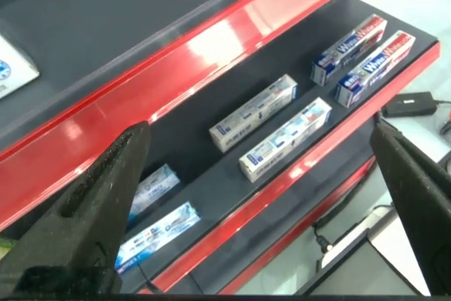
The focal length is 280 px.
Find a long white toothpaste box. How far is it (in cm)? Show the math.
Pixel: (352, 45)
Edges: (311, 79), (384, 19)
Apparent size = sqrt((384 - 311)^2 + (79 - 19)^2) = 94 px
True size: about 24.3 cm
Depth = focal length * true size / apparent size = 280 * 24.3 / 94 = 72.4 cm
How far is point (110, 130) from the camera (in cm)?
20.2
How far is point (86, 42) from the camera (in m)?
0.211
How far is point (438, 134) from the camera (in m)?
1.180
